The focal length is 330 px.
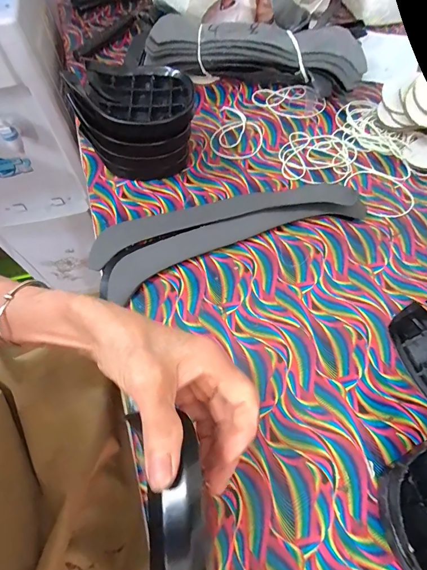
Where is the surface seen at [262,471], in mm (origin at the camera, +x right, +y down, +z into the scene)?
(40, 151, 271)

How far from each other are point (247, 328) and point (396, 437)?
0.156 metres

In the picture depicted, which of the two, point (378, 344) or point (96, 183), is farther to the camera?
point (96, 183)

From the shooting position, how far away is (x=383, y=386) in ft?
0.992

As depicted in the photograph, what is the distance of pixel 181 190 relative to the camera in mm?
417

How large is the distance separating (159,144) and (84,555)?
17.13 inches

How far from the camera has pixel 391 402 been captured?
0.968 feet

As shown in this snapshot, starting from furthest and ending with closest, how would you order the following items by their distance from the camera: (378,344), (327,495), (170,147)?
(170,147) → (378,344) → (327,495)

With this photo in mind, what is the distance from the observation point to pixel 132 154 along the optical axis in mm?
399

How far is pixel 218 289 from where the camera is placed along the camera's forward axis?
1.150 feet

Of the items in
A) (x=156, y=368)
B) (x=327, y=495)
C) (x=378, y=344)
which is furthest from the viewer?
(x=378, y=344)

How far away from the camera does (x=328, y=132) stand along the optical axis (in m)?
0.463

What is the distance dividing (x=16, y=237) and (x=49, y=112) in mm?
330

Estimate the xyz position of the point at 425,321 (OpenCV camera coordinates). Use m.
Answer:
(0.155, 0.027, 0.245)

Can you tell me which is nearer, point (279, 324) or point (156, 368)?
point (156, 368)

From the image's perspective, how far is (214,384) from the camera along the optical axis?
0.764 ft

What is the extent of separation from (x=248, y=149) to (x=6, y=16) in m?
0.382

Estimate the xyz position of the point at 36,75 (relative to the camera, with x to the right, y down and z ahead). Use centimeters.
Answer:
(-28.5, -33.7, 53.9)

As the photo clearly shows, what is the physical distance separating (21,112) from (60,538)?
62.9 cm

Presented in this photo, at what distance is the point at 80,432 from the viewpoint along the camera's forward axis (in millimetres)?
345

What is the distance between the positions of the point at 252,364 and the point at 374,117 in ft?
1.298

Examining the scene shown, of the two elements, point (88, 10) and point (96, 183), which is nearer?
point (96, 183)

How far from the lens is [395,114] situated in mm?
448
